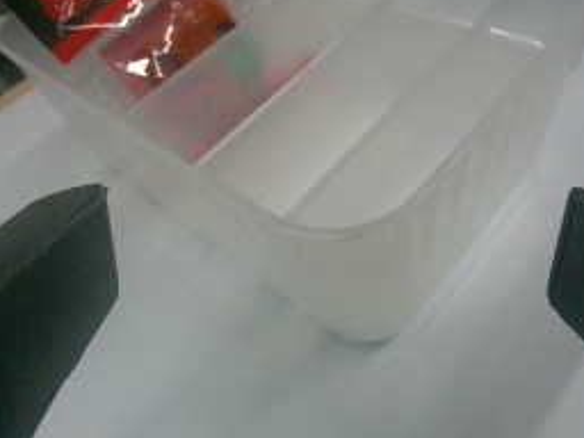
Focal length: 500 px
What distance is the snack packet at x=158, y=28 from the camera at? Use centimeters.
24.9 cm
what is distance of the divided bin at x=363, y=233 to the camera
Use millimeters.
121 mm
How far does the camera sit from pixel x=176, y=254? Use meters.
0.244 m
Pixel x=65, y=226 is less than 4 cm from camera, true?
No
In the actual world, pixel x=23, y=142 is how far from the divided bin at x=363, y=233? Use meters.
0.300 m
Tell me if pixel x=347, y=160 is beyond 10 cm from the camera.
Yes
